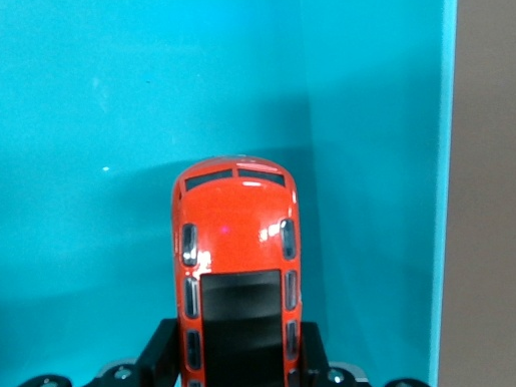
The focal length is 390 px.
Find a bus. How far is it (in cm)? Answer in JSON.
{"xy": [236, 295], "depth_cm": 14.1}
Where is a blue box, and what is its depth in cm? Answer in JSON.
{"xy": [375, 159], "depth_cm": 15.2}
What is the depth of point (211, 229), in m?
0.141
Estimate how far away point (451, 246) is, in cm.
25.6
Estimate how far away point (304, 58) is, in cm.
19.3
